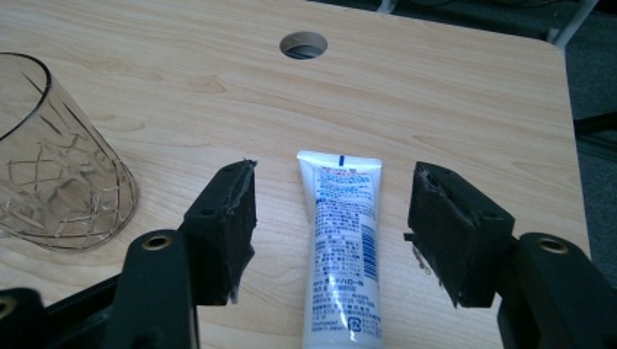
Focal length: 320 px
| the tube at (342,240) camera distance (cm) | 17.2 |
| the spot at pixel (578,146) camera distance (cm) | 101.9 |
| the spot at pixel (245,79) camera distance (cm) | 30.0 |
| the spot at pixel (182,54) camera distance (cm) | 32.4 |
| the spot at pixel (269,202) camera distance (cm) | 22.5 |
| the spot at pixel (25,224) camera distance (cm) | 16.8 |
